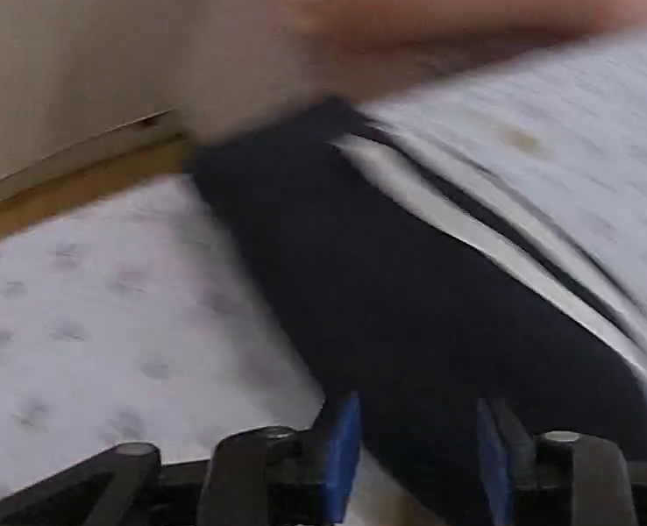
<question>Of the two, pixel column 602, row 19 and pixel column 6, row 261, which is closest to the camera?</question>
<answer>Pixel column 6, row 261.</answer>
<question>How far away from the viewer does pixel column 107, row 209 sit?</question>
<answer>28.0 cm.</answer>
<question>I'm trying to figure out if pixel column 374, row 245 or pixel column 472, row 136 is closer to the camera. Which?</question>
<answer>Pixel column 374, row 245.</answer>
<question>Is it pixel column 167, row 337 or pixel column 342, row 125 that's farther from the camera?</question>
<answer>Pixel column 342, row 125.</answer>
